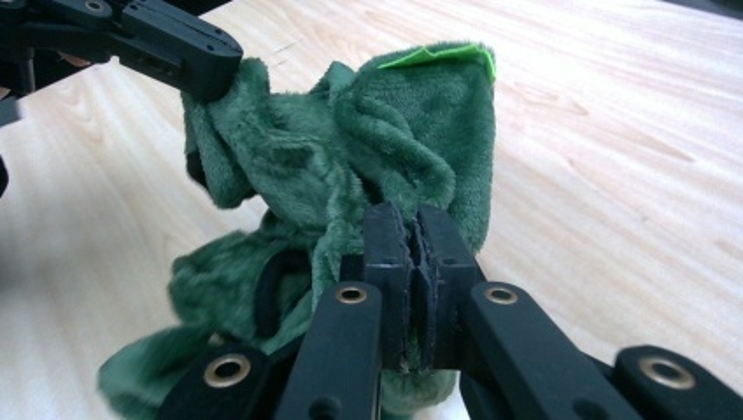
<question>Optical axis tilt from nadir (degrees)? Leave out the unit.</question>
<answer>37</answer>
